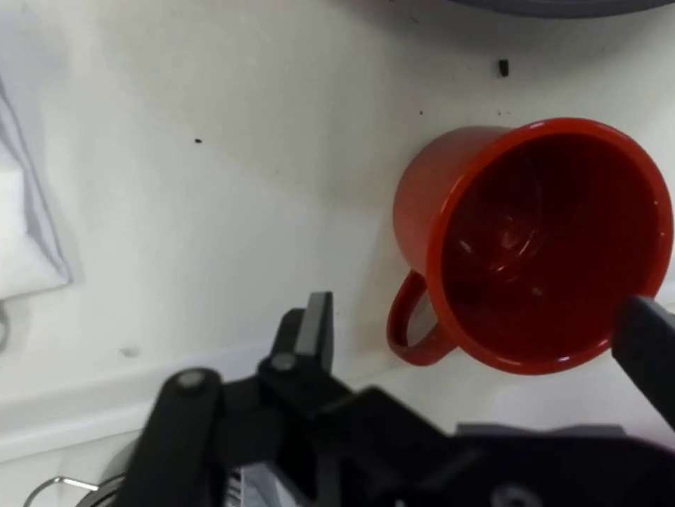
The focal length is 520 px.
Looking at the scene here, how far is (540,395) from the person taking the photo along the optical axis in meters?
0.28

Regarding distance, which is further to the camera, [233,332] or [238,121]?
[233,332]

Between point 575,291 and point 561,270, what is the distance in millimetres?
17

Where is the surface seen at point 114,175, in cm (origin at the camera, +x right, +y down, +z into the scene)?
(-9.6, -3.3, 23.0)

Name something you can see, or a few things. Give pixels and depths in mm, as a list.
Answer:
- cup [536,239]: 243 mm

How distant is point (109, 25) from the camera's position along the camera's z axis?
0.21 meters

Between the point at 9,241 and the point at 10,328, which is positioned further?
the point at 10,328

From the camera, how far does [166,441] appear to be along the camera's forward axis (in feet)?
0.30

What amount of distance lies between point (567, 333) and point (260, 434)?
0.13 metres

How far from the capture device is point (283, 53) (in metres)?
0.22

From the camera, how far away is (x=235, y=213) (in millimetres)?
239

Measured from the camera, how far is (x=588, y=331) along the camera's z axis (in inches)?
7.26

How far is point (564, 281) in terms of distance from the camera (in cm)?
21.5

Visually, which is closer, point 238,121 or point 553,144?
point 553,144

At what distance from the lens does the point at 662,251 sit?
17.1 centimetres

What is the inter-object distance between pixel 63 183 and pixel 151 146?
4.0 cm

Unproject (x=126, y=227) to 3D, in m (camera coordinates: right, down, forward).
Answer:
(-0.093, -0.012, 0.236)

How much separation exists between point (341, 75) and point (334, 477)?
0.577 ft
